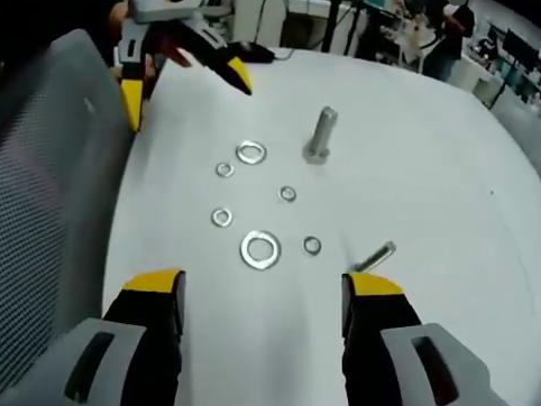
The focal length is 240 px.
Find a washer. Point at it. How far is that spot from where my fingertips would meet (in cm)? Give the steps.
Where the fingertips would meet: at (259, 280), depth ~ 12.5 cm
Washer: at (258, 264), depth ~ 18.9 cm
Ahead = object depth - fingertip depth = 18.9 - 12.5 = 6.4 cm
Right of the fingertips ~ 0.1 cm
Down from the fingertips ~ 1.6 cm
Distance = sqrt(ahead**2 + right**2 + down**2) = sqrt(6.4**2 + 0.1**2 + 1.6**2) = 6.6 cm
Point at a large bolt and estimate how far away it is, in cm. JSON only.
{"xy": [315, 154], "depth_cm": 26.5}
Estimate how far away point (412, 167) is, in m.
0.288
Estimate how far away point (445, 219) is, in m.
0.231
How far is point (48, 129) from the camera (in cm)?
15.7
